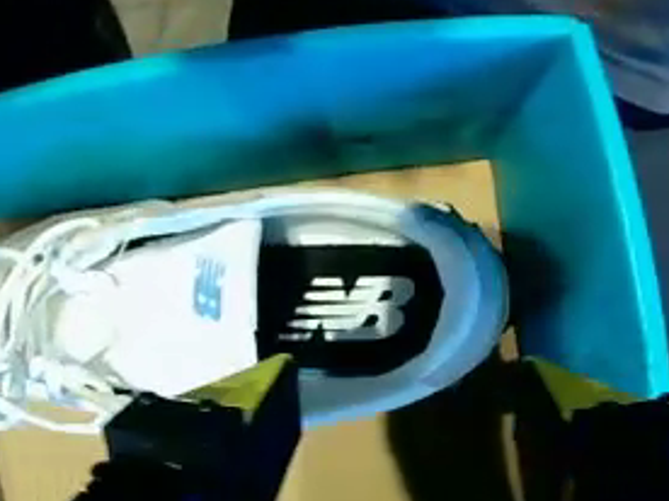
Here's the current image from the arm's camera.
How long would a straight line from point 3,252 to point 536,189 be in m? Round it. 0.24
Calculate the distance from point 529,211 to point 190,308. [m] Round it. 0.15
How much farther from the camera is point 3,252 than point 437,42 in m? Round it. 0.06
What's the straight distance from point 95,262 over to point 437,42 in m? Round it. 0.15
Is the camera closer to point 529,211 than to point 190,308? no
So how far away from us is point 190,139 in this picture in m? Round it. 0.20
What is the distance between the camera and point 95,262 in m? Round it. 0.19
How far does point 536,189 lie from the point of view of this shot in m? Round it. 0.20
